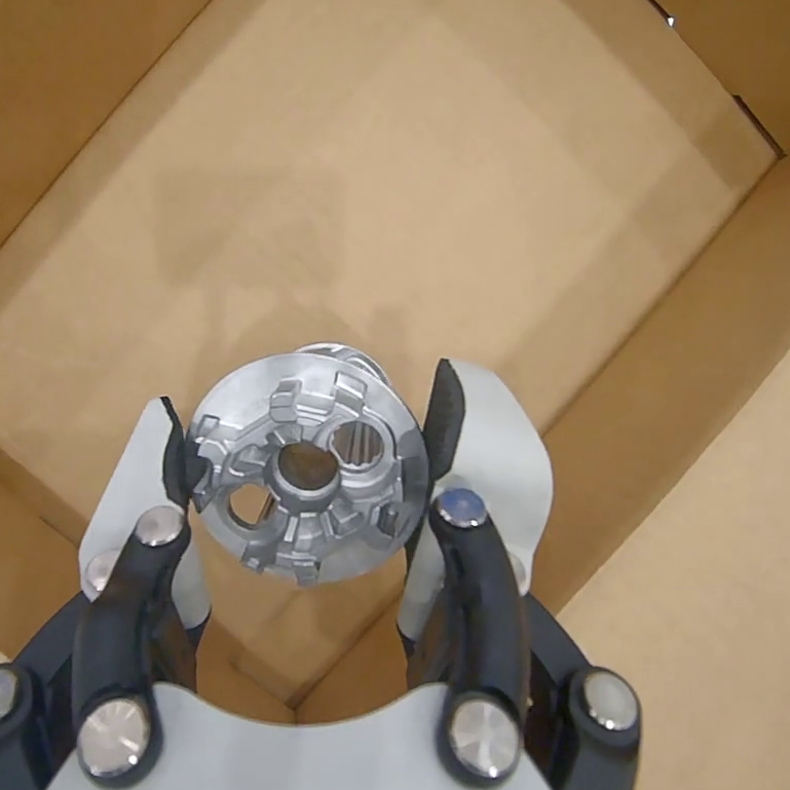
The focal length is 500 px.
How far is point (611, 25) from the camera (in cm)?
18.5
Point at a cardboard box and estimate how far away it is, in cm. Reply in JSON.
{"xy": [285, 92], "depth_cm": 18.1}
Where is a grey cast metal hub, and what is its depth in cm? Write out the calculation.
Location: (312, 488)
Edges: (277, 355), (337, 580)
Span in pixels = √((337 − 277)² + (580 − 355)²) = 233 px
Real span ≈ 5.6 cm
Depth = focal length × real span / span in pixels = 500 × 5.6 / 233 = 12.0 cm
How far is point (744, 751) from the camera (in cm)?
13.7
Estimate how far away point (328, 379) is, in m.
0.113
